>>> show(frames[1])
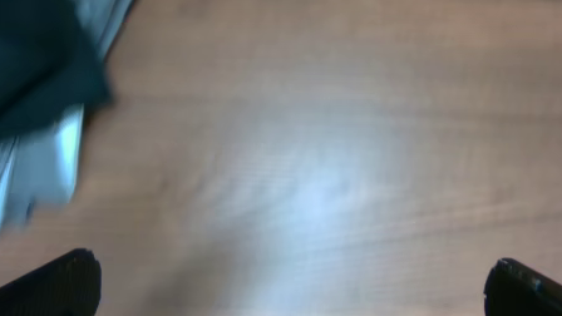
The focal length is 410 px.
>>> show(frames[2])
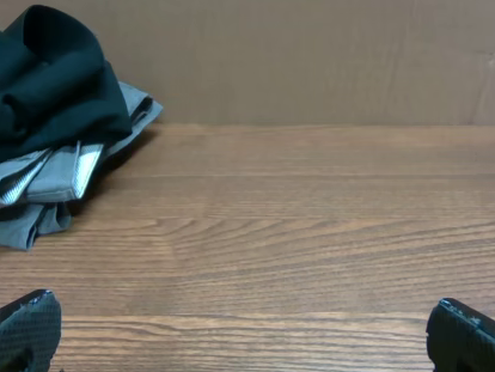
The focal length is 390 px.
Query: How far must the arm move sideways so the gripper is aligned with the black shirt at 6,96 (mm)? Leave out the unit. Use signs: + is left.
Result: +225
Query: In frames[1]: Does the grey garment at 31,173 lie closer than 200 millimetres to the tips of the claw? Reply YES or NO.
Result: NO.
